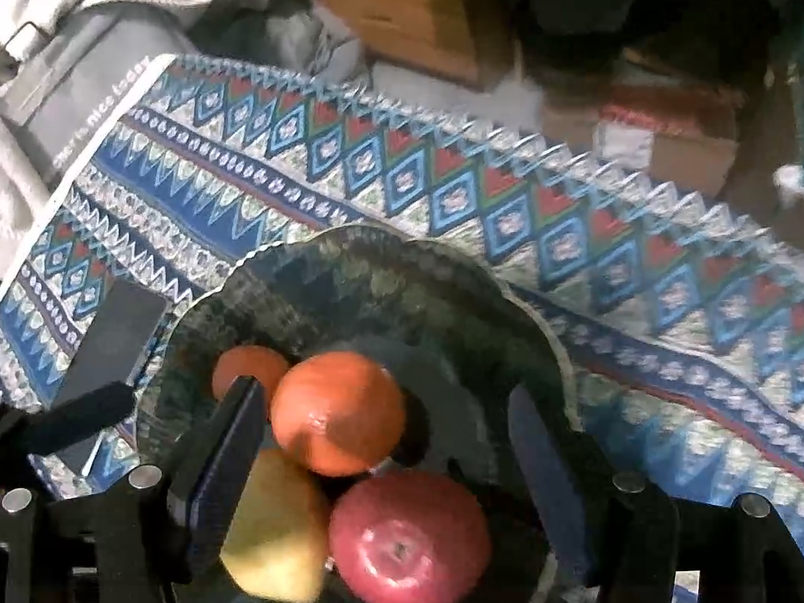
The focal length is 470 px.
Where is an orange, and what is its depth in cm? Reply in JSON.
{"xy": [335, 410], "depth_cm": 20.8}
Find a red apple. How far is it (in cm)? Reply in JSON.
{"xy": [410, 547], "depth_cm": 16.5}
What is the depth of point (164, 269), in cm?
34.3
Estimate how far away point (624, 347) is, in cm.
22.1
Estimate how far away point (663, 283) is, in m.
0.224
